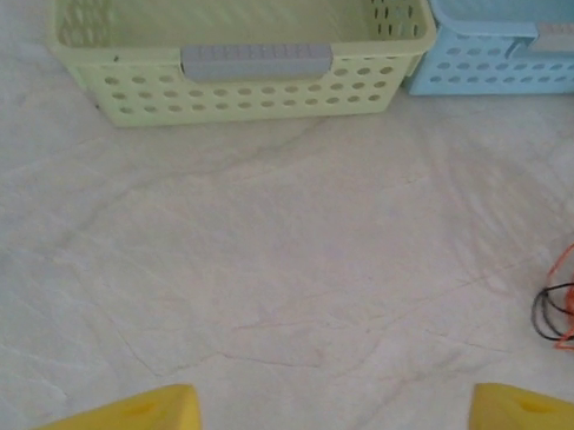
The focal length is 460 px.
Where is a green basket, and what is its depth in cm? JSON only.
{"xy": [138, 96], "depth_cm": 26.8}
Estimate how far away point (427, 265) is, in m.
0.307
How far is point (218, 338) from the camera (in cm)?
27.2
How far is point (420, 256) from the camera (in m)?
0.309
